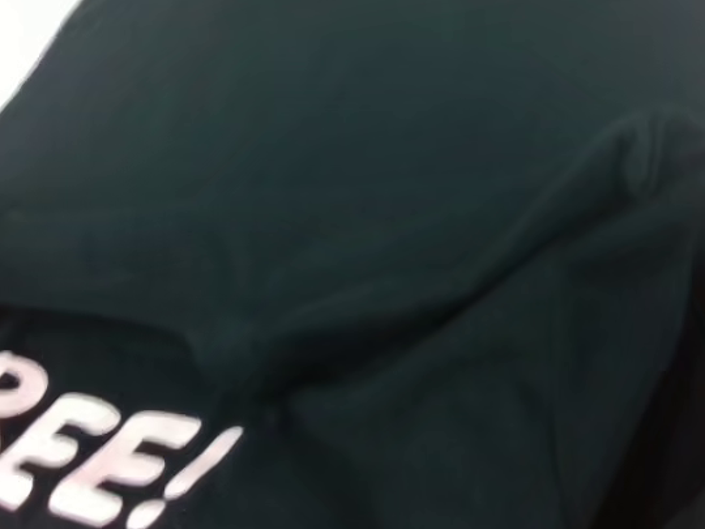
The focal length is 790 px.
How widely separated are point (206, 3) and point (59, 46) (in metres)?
0.131

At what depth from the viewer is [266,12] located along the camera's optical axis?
0.504 metres

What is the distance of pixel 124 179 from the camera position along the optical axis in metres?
0.468

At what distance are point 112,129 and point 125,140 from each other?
1.9 centimetres

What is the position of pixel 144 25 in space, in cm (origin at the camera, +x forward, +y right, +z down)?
(55.8, -14.5, -16.6)

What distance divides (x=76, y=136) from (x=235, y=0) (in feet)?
0.448

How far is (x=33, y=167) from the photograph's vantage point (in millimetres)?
516

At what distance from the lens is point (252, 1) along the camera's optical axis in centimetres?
51.8

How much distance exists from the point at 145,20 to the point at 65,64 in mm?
67

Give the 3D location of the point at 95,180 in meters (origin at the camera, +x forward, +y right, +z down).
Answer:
(0.479, -0.154, -0.050)

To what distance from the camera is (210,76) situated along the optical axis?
490 millimetres

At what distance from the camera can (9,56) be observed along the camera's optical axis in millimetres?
636

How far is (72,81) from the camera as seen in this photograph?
1.823ft

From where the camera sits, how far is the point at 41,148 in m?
0.525

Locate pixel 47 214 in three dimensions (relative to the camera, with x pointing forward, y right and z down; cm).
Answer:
(47.5, -18.1, -2.9)

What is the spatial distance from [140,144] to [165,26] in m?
0.109

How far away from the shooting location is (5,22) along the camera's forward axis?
2.243ft
